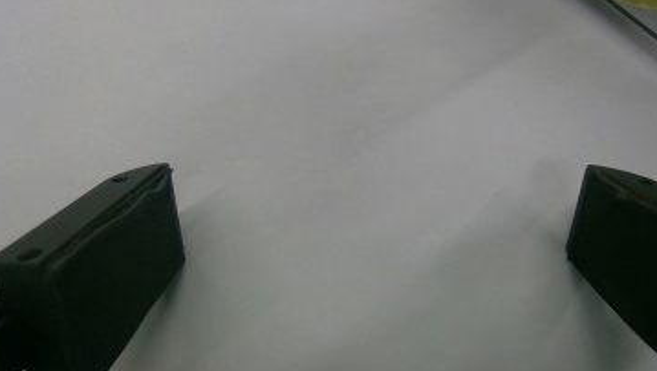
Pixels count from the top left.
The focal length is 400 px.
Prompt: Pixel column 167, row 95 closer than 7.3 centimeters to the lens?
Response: no

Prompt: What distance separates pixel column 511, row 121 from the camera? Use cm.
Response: 10.9 centimeters

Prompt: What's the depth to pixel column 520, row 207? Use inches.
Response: 3.9 inches

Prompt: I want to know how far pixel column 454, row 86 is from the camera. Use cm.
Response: 11.4 centimeters

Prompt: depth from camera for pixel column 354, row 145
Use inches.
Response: 4.3 inches

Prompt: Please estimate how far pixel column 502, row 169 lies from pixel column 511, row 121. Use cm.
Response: 1.6 centimeters

